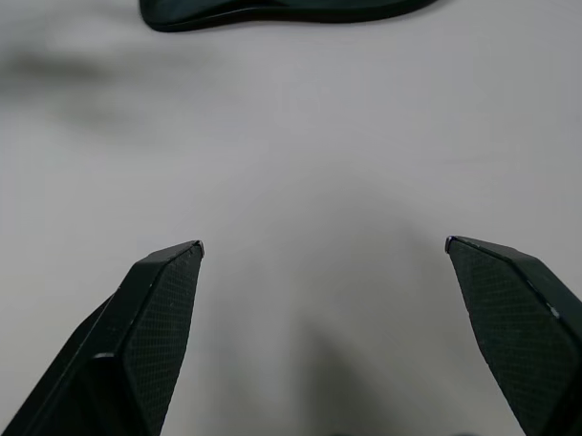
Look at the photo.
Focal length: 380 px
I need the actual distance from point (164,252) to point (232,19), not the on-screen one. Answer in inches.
9.3
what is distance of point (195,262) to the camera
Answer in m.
0.099
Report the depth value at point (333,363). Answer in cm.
13.0
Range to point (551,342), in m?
0.064
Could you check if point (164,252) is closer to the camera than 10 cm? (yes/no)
Yes.
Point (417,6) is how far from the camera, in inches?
10.1
